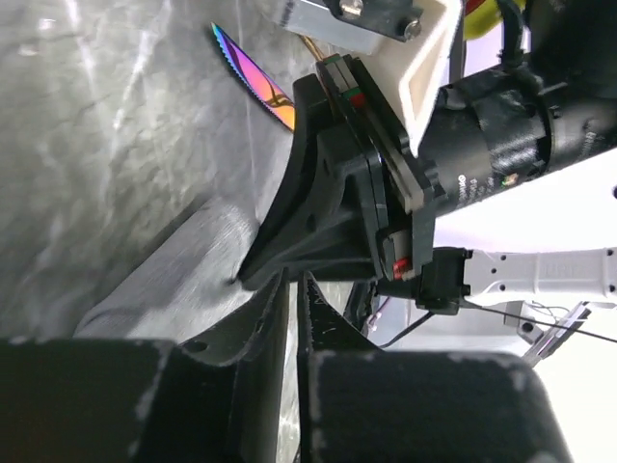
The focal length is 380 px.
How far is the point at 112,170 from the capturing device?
0.475 ft

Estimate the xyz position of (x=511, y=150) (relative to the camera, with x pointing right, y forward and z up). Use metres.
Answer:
(0.083, 0.153, 0.034)

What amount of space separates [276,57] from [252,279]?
154 millimetres

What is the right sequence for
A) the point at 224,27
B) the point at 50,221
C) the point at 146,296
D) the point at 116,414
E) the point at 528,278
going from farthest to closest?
1. the point at 528,278
2. the point at 224,27
3. the point at 146,296
4. the point at 50,221
5. the point at 116,414

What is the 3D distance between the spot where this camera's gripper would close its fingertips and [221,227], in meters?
0.05

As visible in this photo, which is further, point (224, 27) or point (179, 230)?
point (224, 27)

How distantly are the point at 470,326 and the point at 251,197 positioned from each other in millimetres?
1051

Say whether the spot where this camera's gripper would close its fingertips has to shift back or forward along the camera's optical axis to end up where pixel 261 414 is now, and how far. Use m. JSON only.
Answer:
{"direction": "back", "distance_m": 0.083}

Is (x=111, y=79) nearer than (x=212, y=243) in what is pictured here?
Yes

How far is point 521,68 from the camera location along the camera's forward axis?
0.496ft

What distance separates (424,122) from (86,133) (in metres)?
0.12

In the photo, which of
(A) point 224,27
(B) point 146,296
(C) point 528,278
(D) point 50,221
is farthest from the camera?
(C) point 528,278

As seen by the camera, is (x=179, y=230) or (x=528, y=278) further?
(x=528, y=278)

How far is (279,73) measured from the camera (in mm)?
262

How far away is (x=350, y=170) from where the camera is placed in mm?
127

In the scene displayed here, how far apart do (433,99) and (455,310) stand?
1.369 ft

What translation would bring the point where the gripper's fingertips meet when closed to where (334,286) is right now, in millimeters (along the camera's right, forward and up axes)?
(35, 263, -40)

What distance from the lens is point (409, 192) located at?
12.5cm

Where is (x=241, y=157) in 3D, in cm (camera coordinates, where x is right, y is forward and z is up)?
(-4.0, 22.7, 4.6)

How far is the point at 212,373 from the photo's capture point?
43mm

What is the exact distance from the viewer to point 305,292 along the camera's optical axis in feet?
0.38

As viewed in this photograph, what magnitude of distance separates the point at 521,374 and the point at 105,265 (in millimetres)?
148

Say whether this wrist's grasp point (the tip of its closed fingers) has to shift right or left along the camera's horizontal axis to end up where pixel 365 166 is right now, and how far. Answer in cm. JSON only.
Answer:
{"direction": "right", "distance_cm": 2.6}

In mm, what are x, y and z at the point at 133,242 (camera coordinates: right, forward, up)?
(-73, 157, -4)

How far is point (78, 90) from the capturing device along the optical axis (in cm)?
13.0

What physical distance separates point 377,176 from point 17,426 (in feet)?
0.39

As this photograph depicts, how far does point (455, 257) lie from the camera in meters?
0.48
